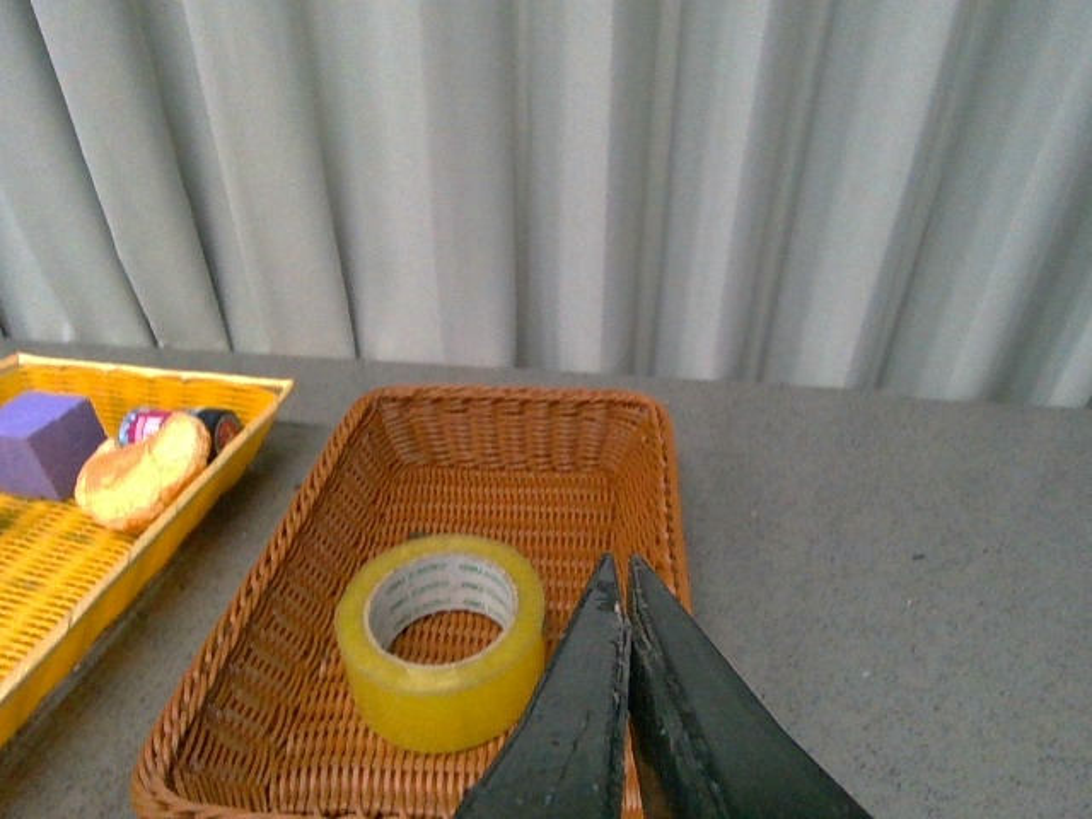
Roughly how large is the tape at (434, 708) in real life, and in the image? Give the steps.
Physical size ~ 11.5 cm
Edges: (439, 536), (439, 751)
Apparent size = 751 - 536 = 215 px
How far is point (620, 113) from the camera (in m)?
0.57
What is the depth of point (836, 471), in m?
0.56
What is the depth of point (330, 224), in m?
0.66
